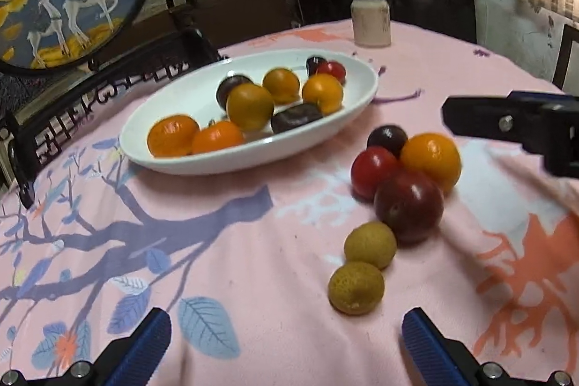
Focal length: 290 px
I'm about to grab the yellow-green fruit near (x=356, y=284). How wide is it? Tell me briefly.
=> I'd say 2.5 centimeters.
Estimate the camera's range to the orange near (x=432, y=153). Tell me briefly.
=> It's roughly 14.6 centimeters from the lens.
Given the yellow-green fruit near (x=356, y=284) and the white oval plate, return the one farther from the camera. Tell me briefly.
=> the white oval plate
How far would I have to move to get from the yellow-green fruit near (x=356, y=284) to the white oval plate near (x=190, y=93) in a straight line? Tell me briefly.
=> Around 31.2 centimeters.
